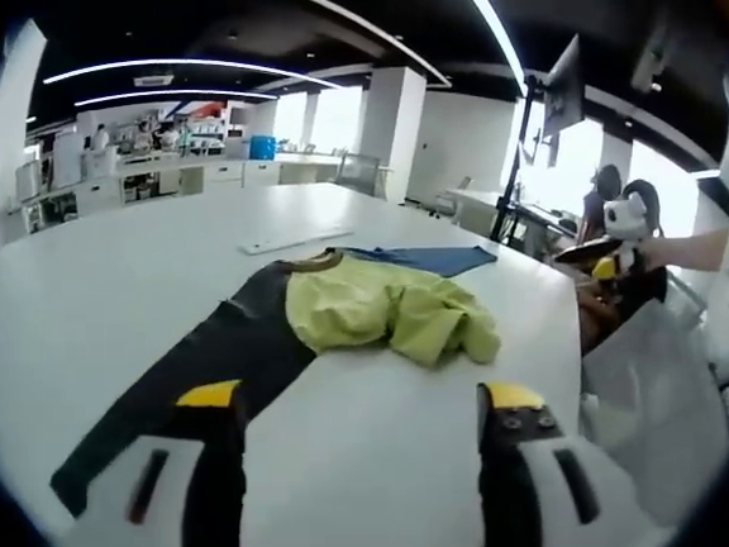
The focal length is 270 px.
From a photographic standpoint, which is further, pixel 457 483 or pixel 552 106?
pixel 552 106

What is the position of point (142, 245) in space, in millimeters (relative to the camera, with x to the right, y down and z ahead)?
(-473, -62, 419)

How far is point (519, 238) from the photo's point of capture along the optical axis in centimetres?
228.9

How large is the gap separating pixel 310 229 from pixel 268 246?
0.150 m

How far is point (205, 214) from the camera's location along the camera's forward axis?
2.066 ft

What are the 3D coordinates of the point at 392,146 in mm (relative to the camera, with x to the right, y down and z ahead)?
(477, -2100, 4036)

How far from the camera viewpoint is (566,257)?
1.347 feet

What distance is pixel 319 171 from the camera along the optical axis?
319.2cm

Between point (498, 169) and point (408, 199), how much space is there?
1884mm

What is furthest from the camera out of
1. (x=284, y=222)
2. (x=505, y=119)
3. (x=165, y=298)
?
(x=505, y=119)

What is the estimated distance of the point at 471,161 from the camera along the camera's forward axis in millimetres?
4344

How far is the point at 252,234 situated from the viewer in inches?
21.52

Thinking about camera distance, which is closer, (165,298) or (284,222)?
(165,298)

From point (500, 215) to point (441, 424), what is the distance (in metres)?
1.032

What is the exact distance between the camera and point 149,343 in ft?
0.741

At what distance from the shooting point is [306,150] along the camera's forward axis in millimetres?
4944

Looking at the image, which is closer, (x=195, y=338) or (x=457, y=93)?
(x=195, y=338)

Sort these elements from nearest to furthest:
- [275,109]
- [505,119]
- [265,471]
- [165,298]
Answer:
[265,471], [165,298], [505,119], [275,109]

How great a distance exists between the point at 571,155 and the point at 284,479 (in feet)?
13.476

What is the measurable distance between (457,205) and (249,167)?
7.222 feet

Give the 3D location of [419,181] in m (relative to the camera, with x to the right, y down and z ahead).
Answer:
(1.107, -1.837, 5.045)

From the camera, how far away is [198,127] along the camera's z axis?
4510 mm

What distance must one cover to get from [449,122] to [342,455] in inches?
213.72
